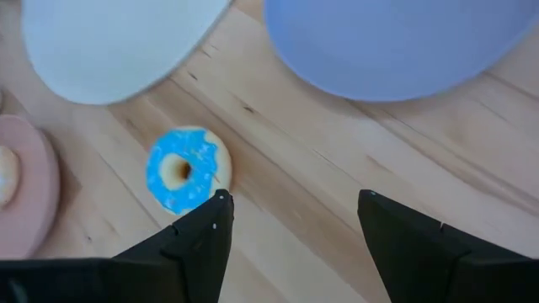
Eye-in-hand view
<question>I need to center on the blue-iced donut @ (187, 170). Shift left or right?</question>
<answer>Left</answer>
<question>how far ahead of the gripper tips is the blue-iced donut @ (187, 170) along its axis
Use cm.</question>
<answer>13.3 centimeters</answer>
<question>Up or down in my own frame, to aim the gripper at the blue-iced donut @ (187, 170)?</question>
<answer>Down</answer>
